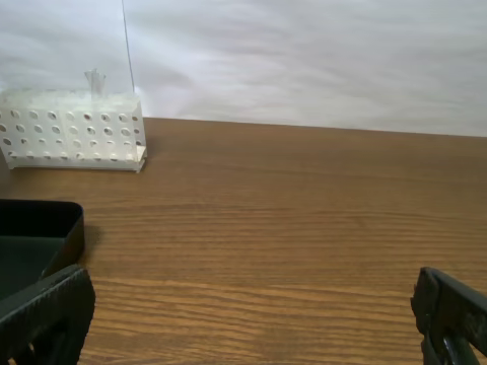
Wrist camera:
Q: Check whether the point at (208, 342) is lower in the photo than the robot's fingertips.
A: yes
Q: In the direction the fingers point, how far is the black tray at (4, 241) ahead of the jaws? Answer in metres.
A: approx. 0.189 m
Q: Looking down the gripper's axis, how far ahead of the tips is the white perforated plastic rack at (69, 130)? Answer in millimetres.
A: approx. 340 mm
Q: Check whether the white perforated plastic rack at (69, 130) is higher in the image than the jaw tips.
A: yes
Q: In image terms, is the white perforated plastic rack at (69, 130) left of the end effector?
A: yes
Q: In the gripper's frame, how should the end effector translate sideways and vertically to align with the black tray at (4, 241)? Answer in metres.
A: left 0.255 m; down 0.135 m
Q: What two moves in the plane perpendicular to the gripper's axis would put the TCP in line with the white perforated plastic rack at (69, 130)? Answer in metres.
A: left 0.247 m; down 0.068 m
